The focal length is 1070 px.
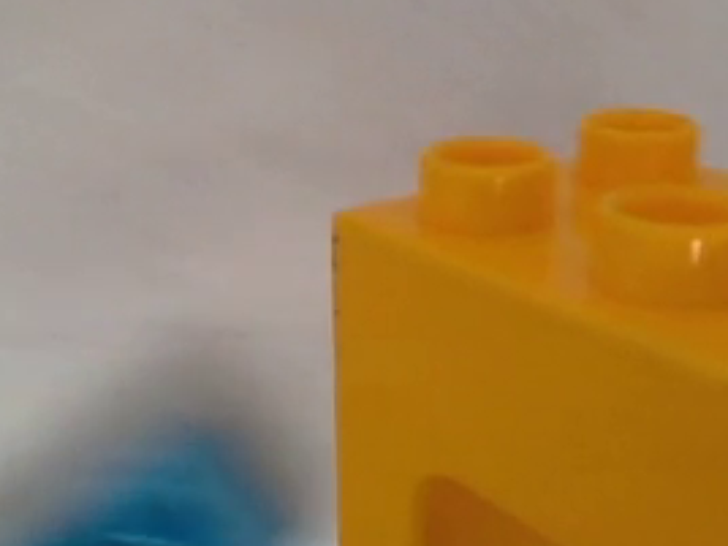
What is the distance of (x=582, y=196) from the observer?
0.082 m

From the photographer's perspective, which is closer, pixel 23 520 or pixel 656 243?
pixel 656 243

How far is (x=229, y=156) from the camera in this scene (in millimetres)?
177

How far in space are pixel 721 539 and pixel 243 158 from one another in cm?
13.0

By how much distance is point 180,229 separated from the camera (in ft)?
0.591

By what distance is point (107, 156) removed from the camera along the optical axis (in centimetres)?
18.1

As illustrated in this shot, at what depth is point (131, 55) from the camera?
0.178m

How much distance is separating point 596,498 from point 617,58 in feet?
0.379

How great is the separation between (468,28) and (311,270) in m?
0.047

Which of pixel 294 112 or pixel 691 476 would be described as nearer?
pixel 691 476

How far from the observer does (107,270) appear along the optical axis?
0.183 meters

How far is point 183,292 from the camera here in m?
0.181

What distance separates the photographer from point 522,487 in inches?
2.69

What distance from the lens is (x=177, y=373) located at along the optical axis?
183 mm

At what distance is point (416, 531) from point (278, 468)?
0.107 meters

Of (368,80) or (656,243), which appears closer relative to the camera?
(656,243)

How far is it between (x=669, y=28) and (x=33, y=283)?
11.4cm

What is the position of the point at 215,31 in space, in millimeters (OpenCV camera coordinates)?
(-24, -40, 176)

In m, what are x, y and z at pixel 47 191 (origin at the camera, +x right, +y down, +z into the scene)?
(-0.054, -0.014, 0.183)

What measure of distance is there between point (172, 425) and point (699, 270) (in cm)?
13.5

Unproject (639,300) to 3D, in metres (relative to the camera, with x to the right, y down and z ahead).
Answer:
(0.016, 0.002, 0.063)
